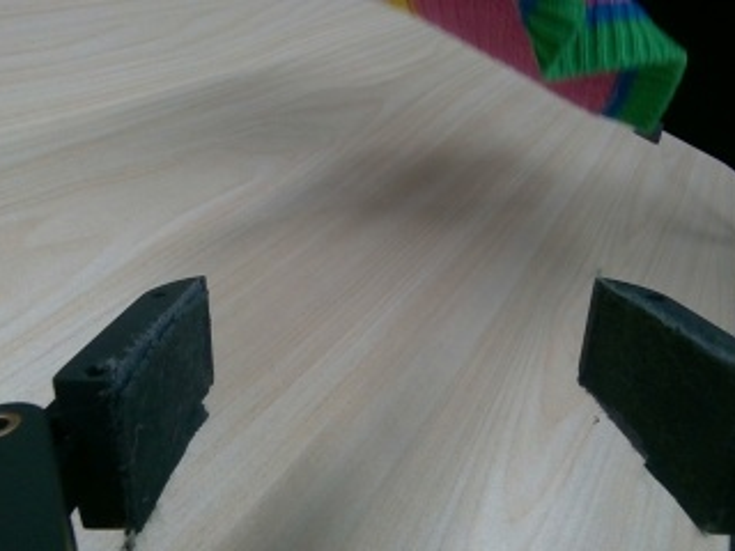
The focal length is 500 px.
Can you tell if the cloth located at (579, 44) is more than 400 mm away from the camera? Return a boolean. False
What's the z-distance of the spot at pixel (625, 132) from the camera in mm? Approx. 402 mm.
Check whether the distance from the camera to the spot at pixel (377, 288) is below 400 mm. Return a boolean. True
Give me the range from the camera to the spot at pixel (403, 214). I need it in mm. Approx. 244 mm.
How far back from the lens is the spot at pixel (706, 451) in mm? Approx. 68 mm.
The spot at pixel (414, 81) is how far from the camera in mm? Approx. 351 mm.
